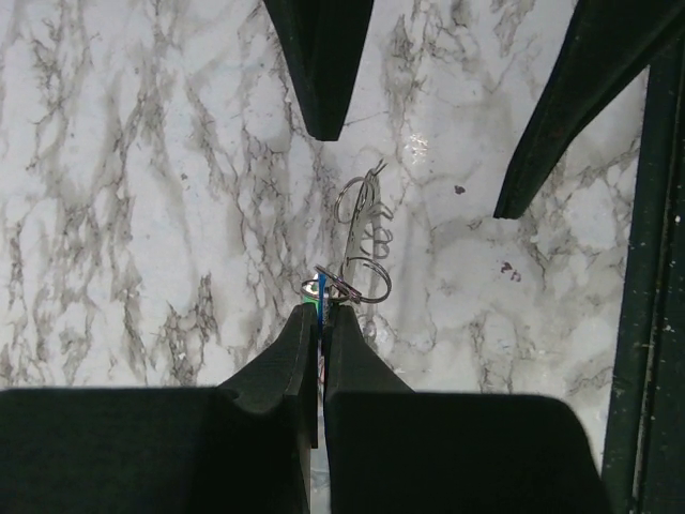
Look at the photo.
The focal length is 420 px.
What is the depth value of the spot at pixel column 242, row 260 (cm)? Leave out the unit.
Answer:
41.9
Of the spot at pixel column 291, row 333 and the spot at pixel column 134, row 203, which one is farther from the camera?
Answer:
spot at pixel column 134, row 203
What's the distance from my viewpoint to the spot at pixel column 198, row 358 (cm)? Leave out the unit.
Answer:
42.9
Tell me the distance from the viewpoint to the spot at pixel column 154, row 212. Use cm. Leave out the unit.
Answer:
44.2
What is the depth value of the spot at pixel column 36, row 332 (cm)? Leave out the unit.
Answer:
47.7
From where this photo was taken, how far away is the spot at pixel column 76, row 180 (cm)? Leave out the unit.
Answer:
46.5
